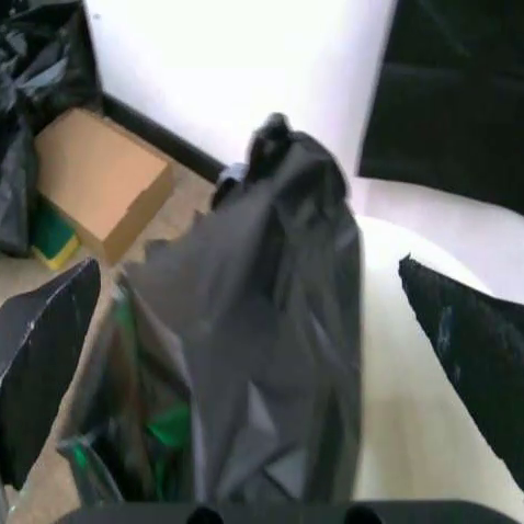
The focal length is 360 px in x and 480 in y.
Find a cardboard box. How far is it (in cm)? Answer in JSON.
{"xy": [106, 183], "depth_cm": 69.3}
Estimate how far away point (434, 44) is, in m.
0.347
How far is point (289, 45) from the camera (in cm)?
49.5
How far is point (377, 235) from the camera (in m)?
0.330
